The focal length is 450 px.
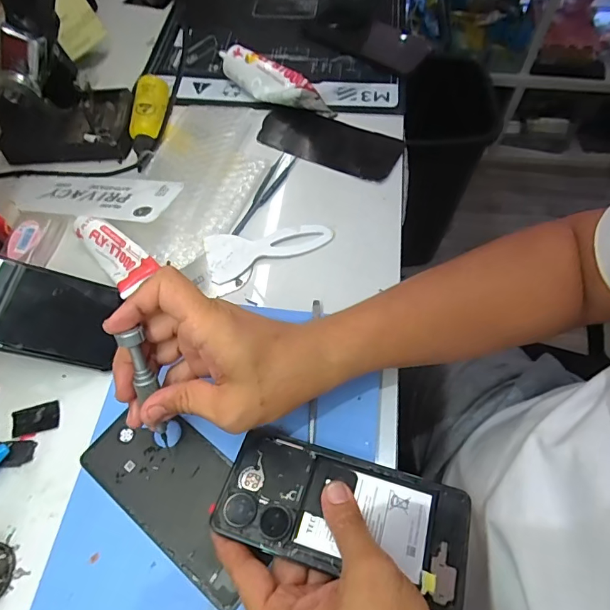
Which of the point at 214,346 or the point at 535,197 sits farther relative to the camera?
the point at 535,197

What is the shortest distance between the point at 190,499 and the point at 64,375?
16.1cm

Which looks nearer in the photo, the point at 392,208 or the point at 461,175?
the point at 392,208

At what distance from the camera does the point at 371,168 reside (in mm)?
499

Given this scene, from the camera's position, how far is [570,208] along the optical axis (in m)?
1.469

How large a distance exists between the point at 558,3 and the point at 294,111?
1412mm

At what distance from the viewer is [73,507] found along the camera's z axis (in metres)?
0.332

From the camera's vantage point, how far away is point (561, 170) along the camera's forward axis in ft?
5.149

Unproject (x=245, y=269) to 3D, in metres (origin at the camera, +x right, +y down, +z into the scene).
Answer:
(-0.058, -0.034, 0.431)

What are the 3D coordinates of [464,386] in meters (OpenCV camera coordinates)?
(0.196, 0.100, 0.547)

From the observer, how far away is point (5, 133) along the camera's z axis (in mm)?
483

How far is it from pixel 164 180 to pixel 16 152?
180 mm

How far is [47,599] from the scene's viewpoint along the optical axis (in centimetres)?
30.6

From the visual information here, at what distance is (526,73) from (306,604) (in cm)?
157.2

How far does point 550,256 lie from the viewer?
13.46 inches

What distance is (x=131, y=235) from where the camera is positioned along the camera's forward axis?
0.447m

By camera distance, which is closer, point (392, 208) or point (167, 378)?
point (167, 378)

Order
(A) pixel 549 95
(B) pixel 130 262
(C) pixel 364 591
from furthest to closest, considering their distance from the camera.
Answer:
(A) pixel 549 95
(B) pixel 130 262
(C) pixel 364 591

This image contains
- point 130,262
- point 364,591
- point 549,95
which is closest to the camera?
point 364,591

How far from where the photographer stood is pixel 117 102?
0.543m

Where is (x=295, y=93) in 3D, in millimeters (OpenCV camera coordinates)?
(-11, -244, 515)

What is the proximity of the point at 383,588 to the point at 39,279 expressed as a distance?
35.2 centimetres

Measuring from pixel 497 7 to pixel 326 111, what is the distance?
1.269 m
